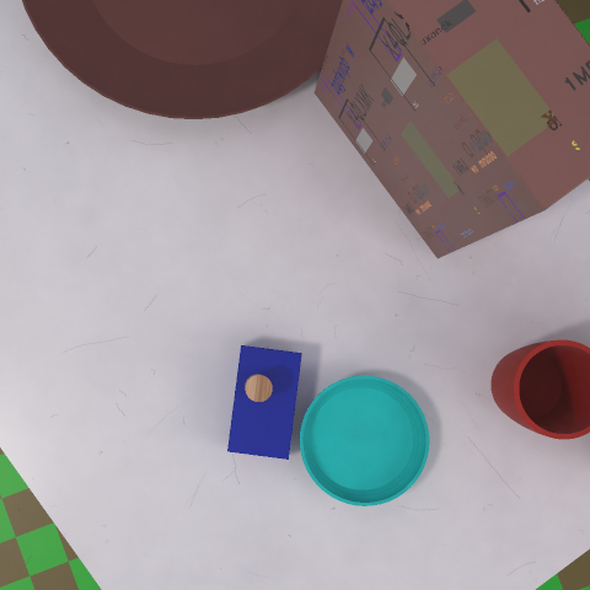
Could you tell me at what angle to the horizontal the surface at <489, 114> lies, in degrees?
0 degrees
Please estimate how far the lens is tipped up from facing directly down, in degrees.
4 degrees
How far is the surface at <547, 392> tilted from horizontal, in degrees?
0 degrees
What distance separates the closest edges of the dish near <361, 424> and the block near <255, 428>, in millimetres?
6 millimetres
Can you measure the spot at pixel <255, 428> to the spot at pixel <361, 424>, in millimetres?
74 millimetres
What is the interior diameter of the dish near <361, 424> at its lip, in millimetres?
79 millimetres
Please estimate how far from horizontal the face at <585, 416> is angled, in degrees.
88 degrees
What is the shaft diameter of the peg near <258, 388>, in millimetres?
16 millimetres
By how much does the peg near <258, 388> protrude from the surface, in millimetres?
27 millimetres
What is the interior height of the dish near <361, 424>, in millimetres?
15 millimetres
